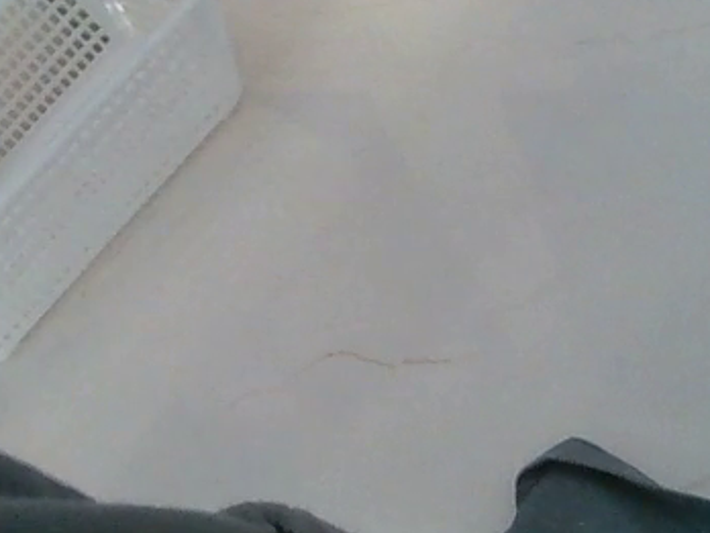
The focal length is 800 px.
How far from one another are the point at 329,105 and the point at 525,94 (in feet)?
0.444

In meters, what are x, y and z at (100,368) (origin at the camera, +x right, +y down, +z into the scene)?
(-0.164, 0.066, 0.501)

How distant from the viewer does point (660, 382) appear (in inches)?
13.70

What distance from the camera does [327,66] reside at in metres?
0.573

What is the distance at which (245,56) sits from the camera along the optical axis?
24.67 inches

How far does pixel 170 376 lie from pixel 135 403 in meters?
0.027

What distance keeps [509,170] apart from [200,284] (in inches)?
7.81

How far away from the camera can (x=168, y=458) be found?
436 millimetres

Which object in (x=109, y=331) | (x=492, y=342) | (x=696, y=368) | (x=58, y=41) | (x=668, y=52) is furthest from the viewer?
(x=58, y=41)

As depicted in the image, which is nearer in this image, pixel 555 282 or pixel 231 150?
pixel 555 282

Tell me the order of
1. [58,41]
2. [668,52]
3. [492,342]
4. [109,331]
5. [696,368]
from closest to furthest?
1. [696,368]
2. [492,342]
3. [668,52]
4. [109,331]
5. [58,41]

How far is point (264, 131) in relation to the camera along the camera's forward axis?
564 mm

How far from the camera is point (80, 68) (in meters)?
0.708

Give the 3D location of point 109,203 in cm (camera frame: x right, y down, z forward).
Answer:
(-16.8, -4.3, 53.8)

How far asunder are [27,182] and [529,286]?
29.5cm

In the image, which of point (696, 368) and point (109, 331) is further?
point (109, 331)

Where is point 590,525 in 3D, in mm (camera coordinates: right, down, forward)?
(91, 101, 313)

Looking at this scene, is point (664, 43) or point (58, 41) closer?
point (664, 43)

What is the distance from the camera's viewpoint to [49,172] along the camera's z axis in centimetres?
47.9

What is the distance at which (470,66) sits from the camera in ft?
1.673

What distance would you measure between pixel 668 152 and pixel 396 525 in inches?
8.77

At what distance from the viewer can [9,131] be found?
0.683 metres

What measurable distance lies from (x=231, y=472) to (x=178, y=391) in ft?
0.238
